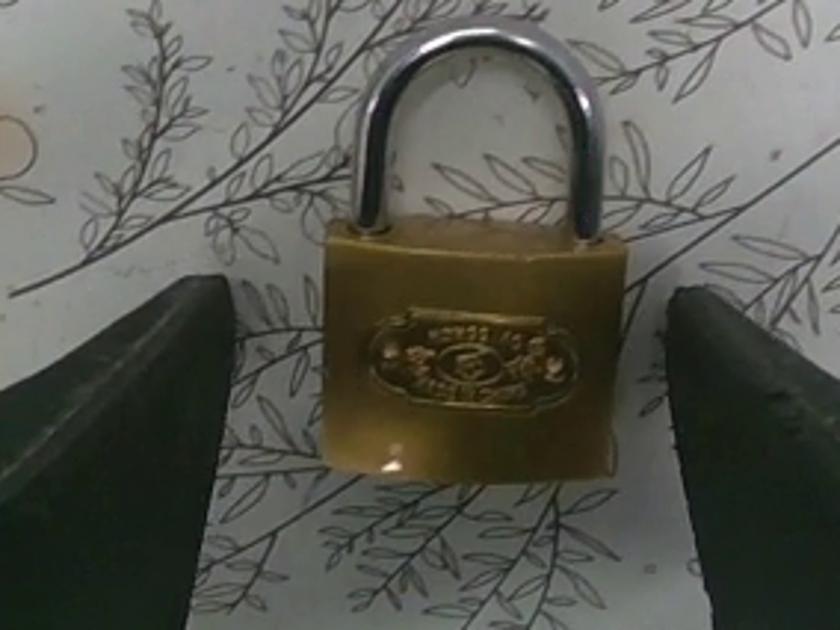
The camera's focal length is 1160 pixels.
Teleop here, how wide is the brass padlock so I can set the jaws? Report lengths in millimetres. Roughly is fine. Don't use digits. Thirty-seven millimetres
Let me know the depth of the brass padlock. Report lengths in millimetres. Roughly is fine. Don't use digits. One hundred forty-six millimetres
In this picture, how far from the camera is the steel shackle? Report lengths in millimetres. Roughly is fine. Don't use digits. One hundred forty-one millimetres
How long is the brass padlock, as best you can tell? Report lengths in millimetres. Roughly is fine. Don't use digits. Fifty-nine millimetres
